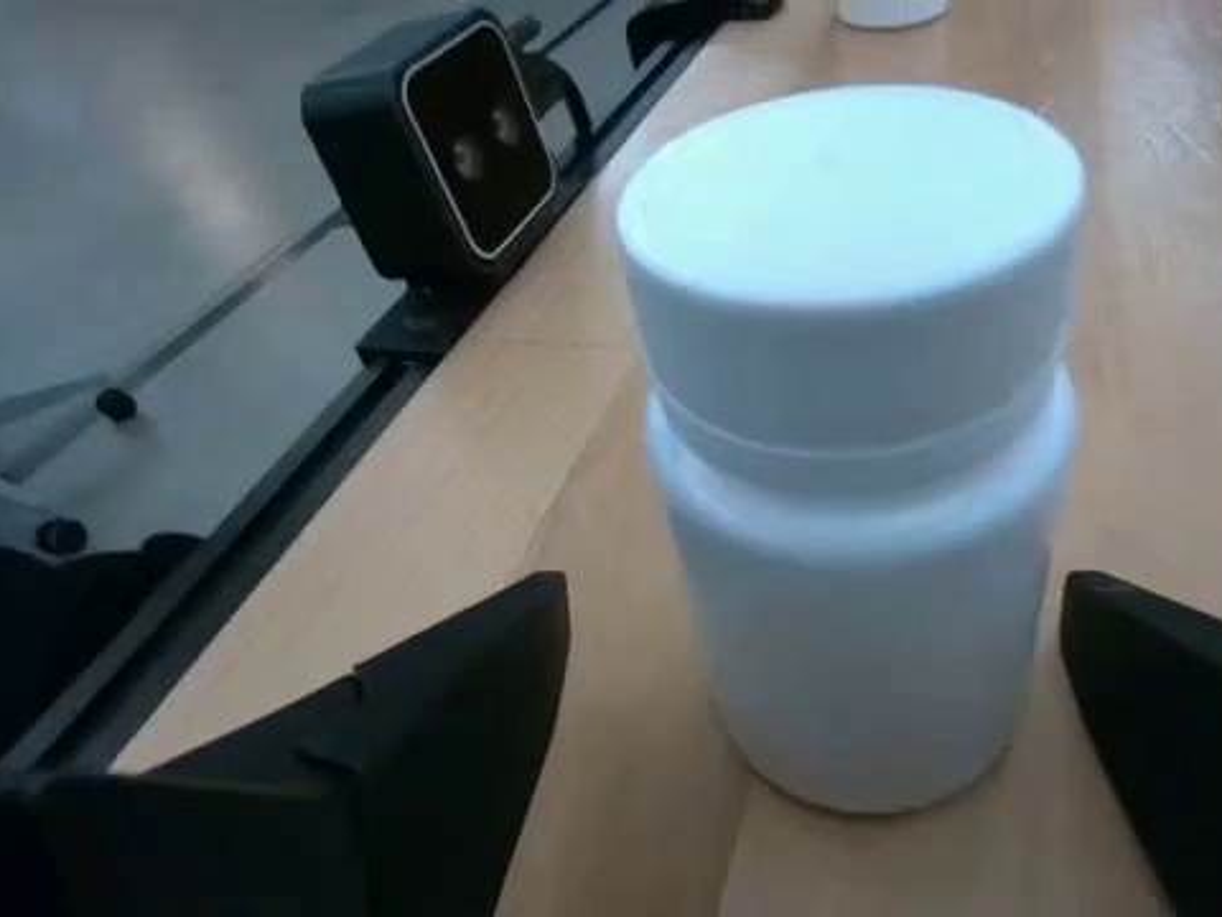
Looking at the picture, what's the actual width of the round white cap at (849, 220)?
=> Close to 3.2 cm.
Estimate the camera's range to the round white cap at (849, 220).
=> Its depth is about 5.9 cm.
